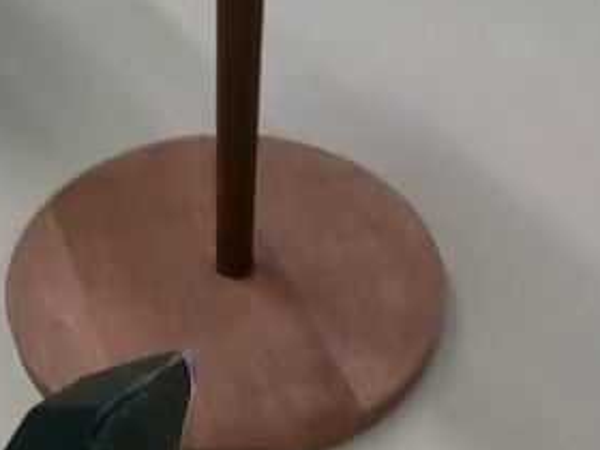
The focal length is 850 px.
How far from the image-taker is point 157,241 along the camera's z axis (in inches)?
11.61

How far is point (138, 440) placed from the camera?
82mm

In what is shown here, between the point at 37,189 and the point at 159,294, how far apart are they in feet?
0.253

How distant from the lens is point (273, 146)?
0.335 metres

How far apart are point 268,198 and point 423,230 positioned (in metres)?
0.058

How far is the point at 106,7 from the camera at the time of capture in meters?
0.418

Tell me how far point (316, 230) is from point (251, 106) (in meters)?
0.075

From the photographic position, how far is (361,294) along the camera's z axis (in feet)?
0.934

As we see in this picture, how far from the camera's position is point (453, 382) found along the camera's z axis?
0.272 metres

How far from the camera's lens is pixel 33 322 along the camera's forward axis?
0.879 feet

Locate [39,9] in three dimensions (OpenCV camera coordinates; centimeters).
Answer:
(-11.9, -9.9, 41.2)

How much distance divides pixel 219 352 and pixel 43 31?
206mm

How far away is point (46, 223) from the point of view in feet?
0.977

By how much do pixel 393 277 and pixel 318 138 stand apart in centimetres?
8.9

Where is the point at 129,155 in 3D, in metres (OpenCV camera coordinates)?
(-0.062, -0.026, 0.326)

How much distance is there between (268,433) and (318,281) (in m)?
0.062

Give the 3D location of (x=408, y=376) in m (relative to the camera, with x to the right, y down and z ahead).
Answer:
(0.035, 0.048, 0.261)

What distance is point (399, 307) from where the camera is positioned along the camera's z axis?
282 mm
